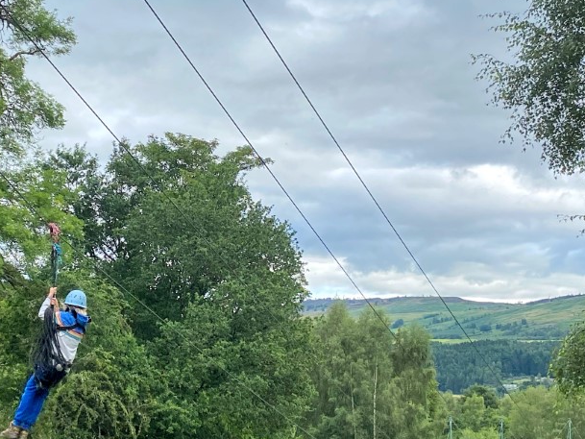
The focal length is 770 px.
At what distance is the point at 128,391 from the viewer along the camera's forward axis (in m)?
26.0

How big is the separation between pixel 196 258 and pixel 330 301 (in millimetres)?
41687

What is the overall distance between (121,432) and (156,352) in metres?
4.08

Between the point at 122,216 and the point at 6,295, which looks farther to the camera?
the point at 122,216

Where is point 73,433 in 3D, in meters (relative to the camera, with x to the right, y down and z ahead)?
(-7.34, 7.17, 25.23)

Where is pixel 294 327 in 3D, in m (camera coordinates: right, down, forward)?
(0.03, 4.48, 32.11)

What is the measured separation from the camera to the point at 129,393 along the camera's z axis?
2599cm

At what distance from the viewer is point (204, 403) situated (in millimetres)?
28413

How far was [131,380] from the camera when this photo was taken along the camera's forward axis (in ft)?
87.4

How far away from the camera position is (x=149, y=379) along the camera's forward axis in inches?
1069

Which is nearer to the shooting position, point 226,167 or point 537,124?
point 537,124

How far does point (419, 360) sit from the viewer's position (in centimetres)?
6420

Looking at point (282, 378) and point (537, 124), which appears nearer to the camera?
point (537, 124)

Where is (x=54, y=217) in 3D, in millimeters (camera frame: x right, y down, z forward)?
(-7594, -60, 24111)

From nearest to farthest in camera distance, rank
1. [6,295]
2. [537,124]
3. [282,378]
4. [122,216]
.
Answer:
[537,124], [6,295], [282,378], [122,216]

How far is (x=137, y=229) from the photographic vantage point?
33.3 meters

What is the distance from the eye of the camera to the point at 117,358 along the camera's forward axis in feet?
89.1

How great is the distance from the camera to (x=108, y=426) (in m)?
26.0

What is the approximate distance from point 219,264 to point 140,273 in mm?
3595

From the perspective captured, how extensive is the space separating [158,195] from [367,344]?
32.4 metres

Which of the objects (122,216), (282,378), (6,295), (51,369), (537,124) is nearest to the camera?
(51,369)

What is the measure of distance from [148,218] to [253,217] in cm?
462

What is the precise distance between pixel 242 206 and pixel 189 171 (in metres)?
6.29
